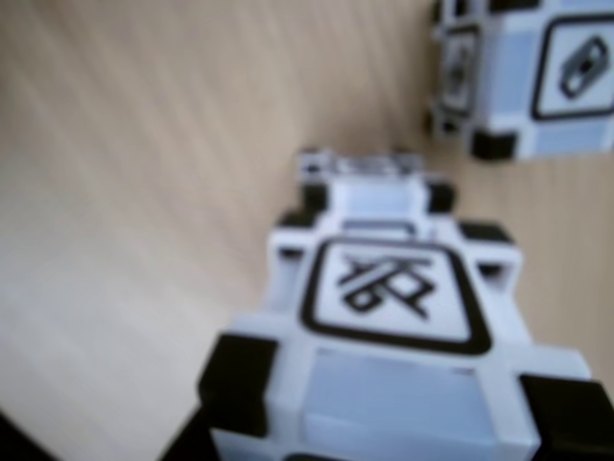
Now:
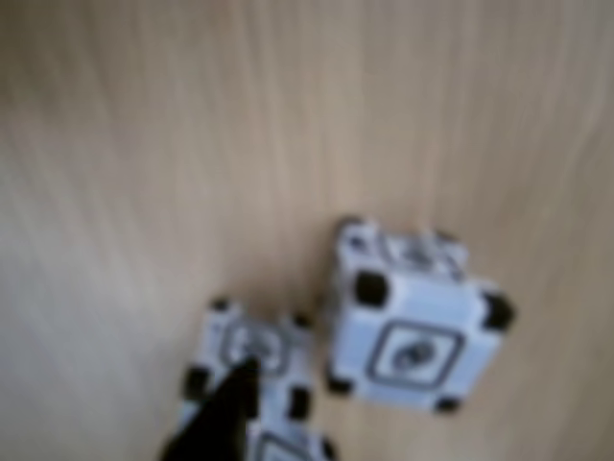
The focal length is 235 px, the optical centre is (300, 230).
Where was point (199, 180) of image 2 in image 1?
[172, 281]
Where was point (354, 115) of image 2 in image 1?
[261, 211]
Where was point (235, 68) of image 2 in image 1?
[168, 207]
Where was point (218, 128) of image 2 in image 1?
[171, 245]
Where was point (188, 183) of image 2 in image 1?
[165, 285]
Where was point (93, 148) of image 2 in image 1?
[98, 278]
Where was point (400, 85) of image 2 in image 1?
[285, 184]
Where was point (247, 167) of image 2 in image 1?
[201, 264]
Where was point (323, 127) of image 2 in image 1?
[242, 225]
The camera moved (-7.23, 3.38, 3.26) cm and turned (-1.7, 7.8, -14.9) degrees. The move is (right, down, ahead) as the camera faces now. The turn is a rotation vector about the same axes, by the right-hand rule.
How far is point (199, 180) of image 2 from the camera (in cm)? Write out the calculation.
Match in image 1: (172, 281)
Lens distortion: small
Without the rotation = (172, 281) rotated by (1.7, -7.8, 14.9) degrees = (119, 236)
Shift in x = 119 - 199 = -80 px
Pixels from centre = 119 - 300 = -181 px
Depth = (focal length * move right - pixels from centre * move ahead) / shift = (235 * (-7.23) - (-181) * 3.26) / (-80) = (-1699.05 - (-590.06)) / (-80) = -1108.99 / (-80) = 13.9 cm
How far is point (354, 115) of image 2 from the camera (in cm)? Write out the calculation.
Match in image 1: (261, 211)
Lens distortion: small
Without the rotation = (261, 211) rotated by (1.7, -7.8, 14.9) degrees = (235, 189)
Shift in x = 235 - 354 = -119 px
Pixels from centre = 235 - 300 = -65 px
Depth = (focal length * move right - pixels from centre * move ahead) / shift = (235 * (-7.23) - (-65) * 3.26) / (-119) = (-1699.05 - (-211.9)) / (-119) = -1487.15 / (-119) = 12.5 cm
